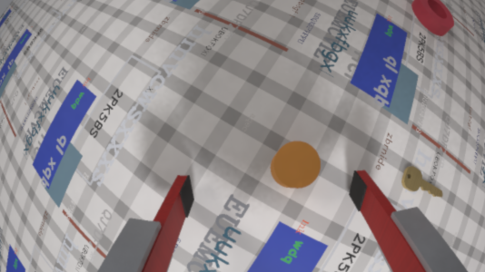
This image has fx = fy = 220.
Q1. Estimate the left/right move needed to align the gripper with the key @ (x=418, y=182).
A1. 0.119 meters to the right

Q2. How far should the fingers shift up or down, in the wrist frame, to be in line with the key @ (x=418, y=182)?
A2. 0.008 meters down

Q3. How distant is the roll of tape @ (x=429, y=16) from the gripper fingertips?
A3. 0.250 meters

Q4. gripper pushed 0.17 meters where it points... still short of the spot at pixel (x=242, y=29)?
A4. No

